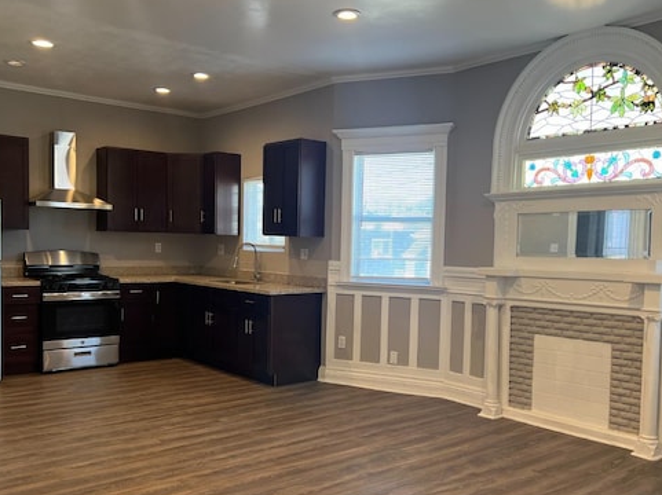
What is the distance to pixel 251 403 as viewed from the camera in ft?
16.5

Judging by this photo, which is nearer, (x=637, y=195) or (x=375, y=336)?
(x=637, y=195)

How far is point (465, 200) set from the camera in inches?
205

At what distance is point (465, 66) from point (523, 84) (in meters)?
0.59

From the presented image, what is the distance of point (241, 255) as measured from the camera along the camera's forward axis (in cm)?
705

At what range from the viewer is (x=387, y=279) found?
5.67 meters

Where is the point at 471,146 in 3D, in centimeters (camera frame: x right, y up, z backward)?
(115, 83, -517)

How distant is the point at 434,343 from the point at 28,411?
3259 mm

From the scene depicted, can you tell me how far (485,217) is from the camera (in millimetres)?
5059

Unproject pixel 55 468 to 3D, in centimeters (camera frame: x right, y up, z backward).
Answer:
(-156, -125, -354)

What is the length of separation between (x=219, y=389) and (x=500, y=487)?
2.84 m

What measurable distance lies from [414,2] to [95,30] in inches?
92.0

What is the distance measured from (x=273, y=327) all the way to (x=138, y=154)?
271 cm

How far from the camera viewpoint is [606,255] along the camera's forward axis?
4.30m

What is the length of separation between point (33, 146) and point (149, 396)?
3067mm

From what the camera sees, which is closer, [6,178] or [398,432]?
[398,432]

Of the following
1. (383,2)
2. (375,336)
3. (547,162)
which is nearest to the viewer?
(383,2)

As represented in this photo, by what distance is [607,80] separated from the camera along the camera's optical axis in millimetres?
4411

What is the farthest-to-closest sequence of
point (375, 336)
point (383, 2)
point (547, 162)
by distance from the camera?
point (375, 336), point (547, 162), point (383, 2)

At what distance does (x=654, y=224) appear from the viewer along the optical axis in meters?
4.03

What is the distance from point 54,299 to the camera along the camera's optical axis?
5989 millimetres

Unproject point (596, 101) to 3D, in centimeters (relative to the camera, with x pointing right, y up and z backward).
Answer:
(187, 103, -445)

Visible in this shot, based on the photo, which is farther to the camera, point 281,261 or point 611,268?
point 281,261
